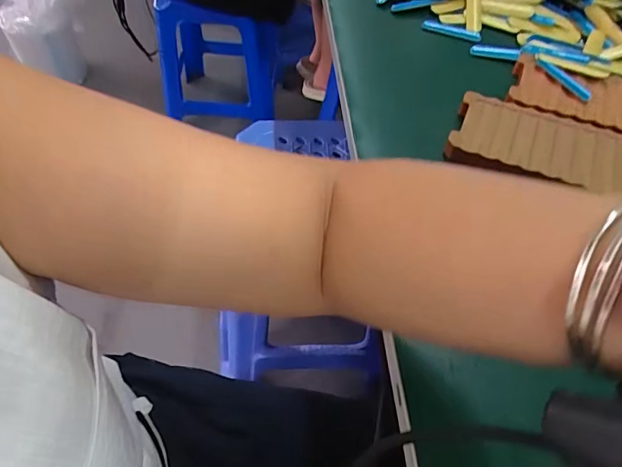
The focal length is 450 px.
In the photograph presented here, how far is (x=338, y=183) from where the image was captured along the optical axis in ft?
0.728

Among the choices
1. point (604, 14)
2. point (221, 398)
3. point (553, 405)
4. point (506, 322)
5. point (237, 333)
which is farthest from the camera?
point (237, 333)

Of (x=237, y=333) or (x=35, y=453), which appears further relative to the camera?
(x=237, y=333)

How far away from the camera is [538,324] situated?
0.159 m

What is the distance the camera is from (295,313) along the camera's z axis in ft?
0.800

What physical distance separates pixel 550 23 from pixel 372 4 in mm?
191

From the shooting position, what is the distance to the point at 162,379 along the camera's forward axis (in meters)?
0.421

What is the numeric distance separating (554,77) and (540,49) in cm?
4.1

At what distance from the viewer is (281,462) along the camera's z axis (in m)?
0.376

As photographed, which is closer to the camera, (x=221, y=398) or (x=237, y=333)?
(x=221, y=398)

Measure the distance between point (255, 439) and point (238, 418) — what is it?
0.90 inches

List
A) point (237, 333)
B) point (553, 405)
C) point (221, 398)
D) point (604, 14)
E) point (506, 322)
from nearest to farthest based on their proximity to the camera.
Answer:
point (553, 405)
point (506, 322)
point (221, 398)
point (604, 14)
point (237, 333)

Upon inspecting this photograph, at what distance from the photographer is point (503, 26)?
1.593 ft

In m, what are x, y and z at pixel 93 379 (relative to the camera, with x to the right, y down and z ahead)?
(-0.099, 0.066, 0.201)

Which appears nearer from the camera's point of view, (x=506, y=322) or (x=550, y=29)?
(x=506, y=322)

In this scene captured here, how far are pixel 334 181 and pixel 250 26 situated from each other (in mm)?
1031

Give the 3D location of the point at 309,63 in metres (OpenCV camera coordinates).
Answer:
(-0.007, -0.500, 1.346)

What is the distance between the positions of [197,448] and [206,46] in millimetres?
1164

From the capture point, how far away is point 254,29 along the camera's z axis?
114.9cm

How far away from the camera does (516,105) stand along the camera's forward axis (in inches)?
15.80

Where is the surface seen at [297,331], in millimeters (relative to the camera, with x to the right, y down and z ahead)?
(-27, 183, 835)

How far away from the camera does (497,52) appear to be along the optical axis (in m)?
0.456
